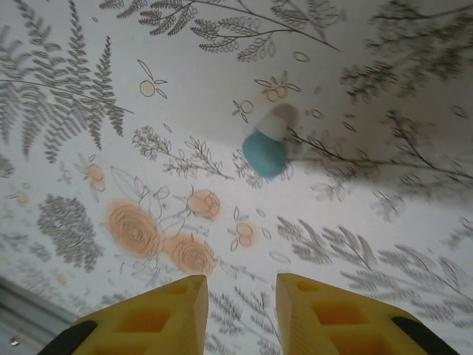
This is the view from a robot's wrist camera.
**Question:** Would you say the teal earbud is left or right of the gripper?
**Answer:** Right.

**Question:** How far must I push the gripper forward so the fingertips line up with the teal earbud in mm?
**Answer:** Approximately 47 millimetres.

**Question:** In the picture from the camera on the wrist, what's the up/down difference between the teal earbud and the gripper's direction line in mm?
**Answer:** Up by 29 millimetres.

